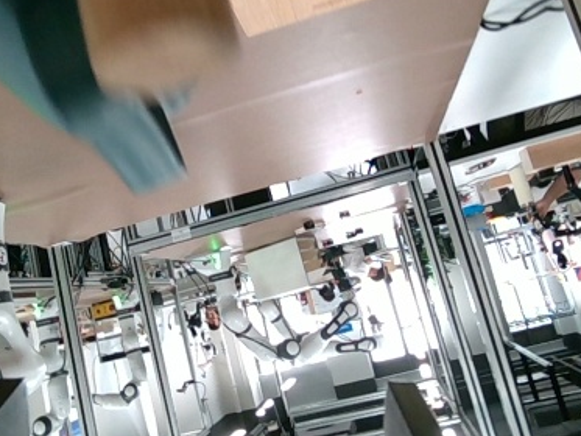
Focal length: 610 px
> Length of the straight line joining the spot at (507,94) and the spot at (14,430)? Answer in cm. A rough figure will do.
148 centimeters
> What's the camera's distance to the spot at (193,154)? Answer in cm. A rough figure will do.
124 centimeters
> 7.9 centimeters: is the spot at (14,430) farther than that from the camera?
yes
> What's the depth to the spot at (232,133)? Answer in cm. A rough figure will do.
116 centimeters
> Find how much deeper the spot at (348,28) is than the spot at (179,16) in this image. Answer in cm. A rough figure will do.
74 centimeters
